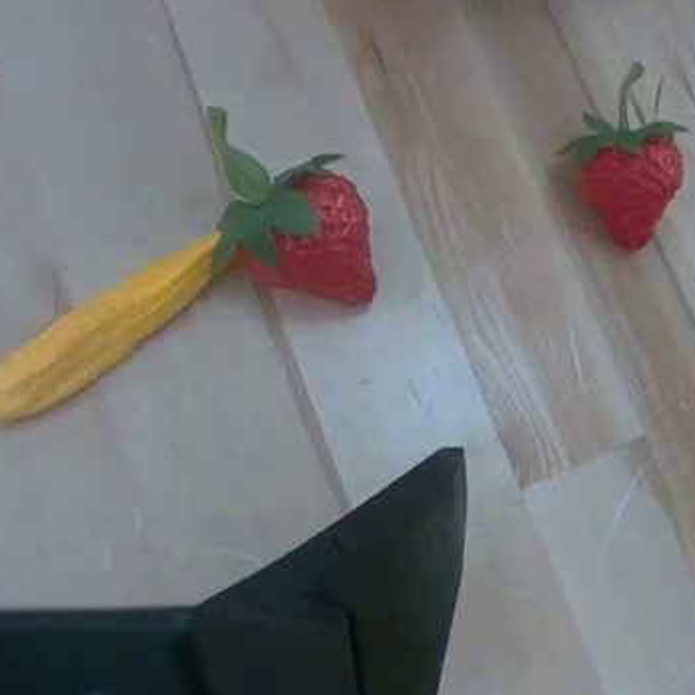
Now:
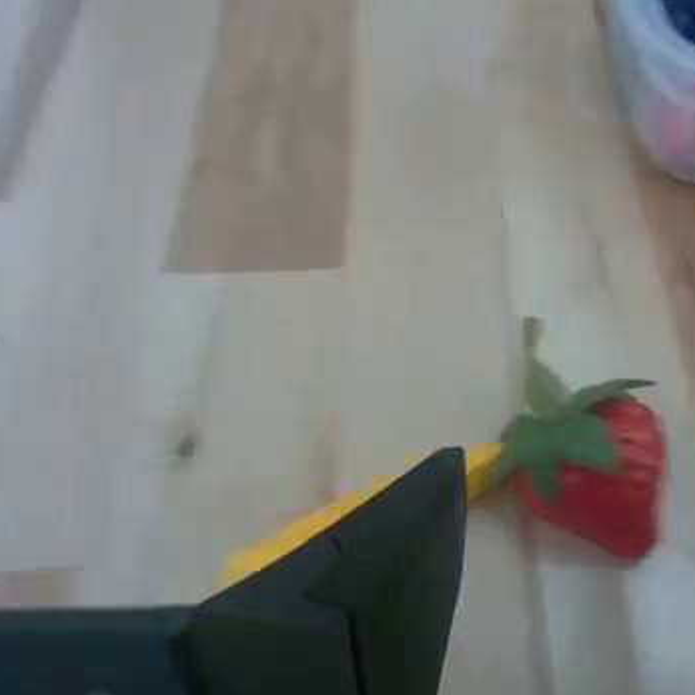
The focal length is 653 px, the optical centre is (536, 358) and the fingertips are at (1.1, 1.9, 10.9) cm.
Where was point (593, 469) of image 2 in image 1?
[304, 235]
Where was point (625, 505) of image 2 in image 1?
[340, 261]
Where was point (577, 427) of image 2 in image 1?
[281, 203]
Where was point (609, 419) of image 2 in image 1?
[309, 191]
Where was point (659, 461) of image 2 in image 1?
[358, 219]
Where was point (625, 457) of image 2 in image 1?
[328, 220]
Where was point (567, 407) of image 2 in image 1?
[274, 189]
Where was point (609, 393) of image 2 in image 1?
[304, 170]
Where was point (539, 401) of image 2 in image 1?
[246, 187]
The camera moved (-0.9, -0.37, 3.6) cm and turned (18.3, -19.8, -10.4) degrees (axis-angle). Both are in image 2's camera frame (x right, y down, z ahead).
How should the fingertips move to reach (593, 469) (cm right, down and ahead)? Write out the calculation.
Same point in image 1: (304, 235)
Lens distortion: small
With the camera's turn undone = (304, 235) rotated by (-18.3, 19.8, 10.4) degrees = (546, 430)
Disparity in x = 546 - 593 = -47 px
Pixels from centre = 546 - 536 = 10 px
Depth = (focal length * move right - pixels from centre * move ahead) / disparity = (653 * (-0.9) - 10 * 3.6) / (-47) = (-587.7 - 36) / (-47) = -623.7 / (-47) = 13.3 cm
Right of the camera = (x - centre x) * depth / focal length = (593 - 536) * 13.3 / 653 = 1.2 cm
Down from the camera = (y - centre y) * depth / focal length = (469 - 358) * 13.3 / 653 = 2.3 cm
From the fingertips = (right, down, depth) - fingertips = (1.2, 2.3, 13.3) - (1.1, 1.9, 10.9) = (0.1, 0.4, 2.4) cm
Between the fingers? no
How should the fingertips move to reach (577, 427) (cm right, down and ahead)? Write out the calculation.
Same point in image 1: (281, 203)
Lens distortion: small
With the camera's turn undone = (281, 203) rotated by (-18.3, 19.8, 10.4) degrees = (533, 399)
Disparity in x = 533 - 577 = -44 px
Pixels from centre = 533 - 536 = -3 px
Depth = (focal length * move right - pixels from centre * move ahead) / disparity = (653 * (-0.9) - (-3) * 3.6) / (-44) = (-587.7 - (-10.8)) / (-44) = -576.9 / (-44) = 13.1 cm
Right of the camera = (x - centre x) * depth / focal length = (577 - 536) * 13.1 / 653 = 0.8 cm
Down from the camera = (y - centre y) * depth / focal length = (427 - 358) * 13.1 / 653 = 1.4 cm
From the fingertips = (right, down, depth) - fingertips = (0.8, 1.4, 13.1) - (1.1, 1.9, 10.9) = (-0.3, -0.5, 2.2) cm
Between the fingers? no
